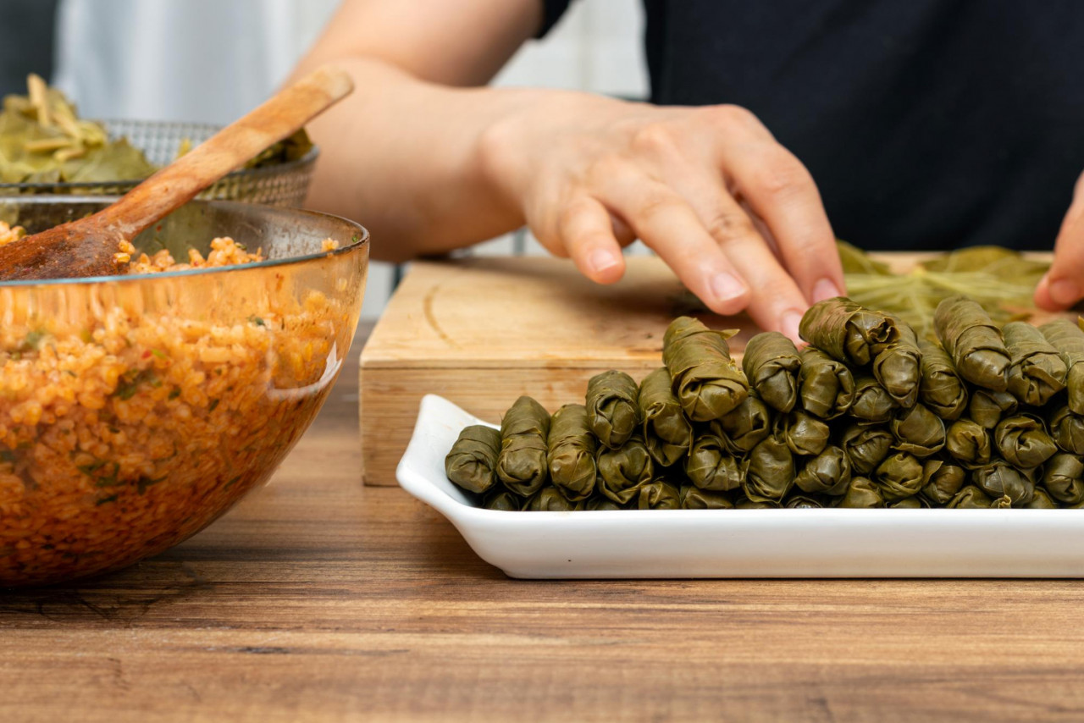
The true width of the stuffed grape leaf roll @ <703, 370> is 24 millimeters.
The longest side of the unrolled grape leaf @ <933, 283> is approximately 199 millimeters.
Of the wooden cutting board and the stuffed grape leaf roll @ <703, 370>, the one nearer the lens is the stuffed grape leaf roll.
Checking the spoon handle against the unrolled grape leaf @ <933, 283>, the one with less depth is the spoon handle.
